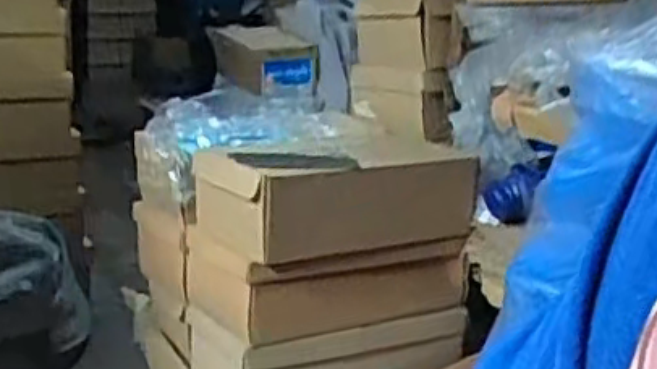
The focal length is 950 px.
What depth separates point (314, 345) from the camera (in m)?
1.115

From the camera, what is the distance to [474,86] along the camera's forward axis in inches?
48.51

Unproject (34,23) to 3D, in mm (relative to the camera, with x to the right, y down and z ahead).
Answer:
(-557, -305, 1804)

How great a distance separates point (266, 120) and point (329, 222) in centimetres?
28.8

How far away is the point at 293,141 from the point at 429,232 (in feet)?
0.672

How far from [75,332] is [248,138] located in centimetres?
63.2

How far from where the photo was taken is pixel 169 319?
1305 mm

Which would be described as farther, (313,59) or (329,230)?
(313,59)

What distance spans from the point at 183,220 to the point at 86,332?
585 millimetres

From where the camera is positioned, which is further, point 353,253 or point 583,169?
point 353,253

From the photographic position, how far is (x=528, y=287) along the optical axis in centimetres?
83.6

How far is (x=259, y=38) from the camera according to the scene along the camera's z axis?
7.922 ft

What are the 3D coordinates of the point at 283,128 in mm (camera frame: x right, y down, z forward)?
(-59, -74, 1266)

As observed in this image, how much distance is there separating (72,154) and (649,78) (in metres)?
1.426

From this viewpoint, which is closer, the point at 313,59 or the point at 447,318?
the point at 447,318

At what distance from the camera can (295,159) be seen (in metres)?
1.116

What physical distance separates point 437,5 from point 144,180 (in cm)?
44.8

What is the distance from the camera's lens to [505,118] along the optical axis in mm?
1194

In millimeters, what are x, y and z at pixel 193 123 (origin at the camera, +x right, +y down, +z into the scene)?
(-179, -80, 1257)

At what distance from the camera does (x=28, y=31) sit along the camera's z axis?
180.0 cm

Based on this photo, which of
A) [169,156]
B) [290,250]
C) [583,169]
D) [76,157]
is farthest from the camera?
[76,157]

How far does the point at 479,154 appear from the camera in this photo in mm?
1208

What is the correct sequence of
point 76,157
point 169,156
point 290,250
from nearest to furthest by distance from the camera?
point 290,250 < point 169,156 < point 76,157
